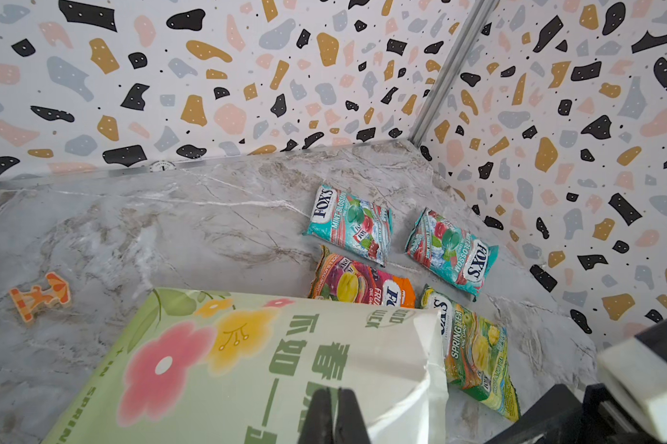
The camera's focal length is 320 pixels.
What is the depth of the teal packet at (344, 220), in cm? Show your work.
True span ≈ 14.1 cm
Edges: (312, 208), (390, 239)
Span in pixels = sqrt((390 - 312)^2 + (239 - 208)^2) = 84 px
Depth = focal length * true span / span in pixels = 320 * 14.1 / 84 = 53.7 cm
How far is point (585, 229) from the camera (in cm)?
61.7
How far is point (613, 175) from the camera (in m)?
0.570
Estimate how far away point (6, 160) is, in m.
0.440
